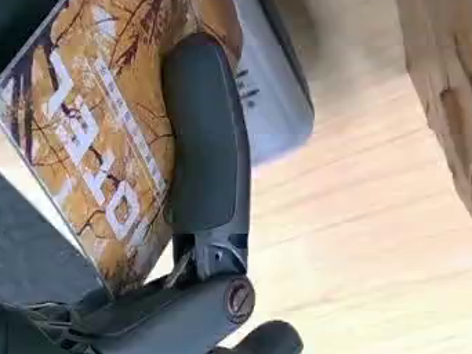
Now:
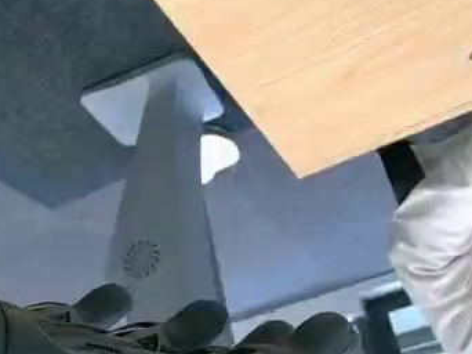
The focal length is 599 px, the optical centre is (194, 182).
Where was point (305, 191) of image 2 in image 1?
out of view
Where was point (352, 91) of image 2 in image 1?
out of view
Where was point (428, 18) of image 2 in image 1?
out of view
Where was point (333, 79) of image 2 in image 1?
out of view
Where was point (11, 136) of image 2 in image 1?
[22, 300]
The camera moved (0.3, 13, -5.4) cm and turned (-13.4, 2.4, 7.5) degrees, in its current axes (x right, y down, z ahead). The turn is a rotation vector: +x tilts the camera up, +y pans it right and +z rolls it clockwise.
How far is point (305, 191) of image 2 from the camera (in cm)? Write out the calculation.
Match in image 1: out of view, so can't triangulate
Estimated depth ≈ 226.8 cm
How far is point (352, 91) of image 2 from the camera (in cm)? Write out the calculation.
Match in image 1: out of view, so can't triangulate
Estimated depth ≈ 53.2 cm
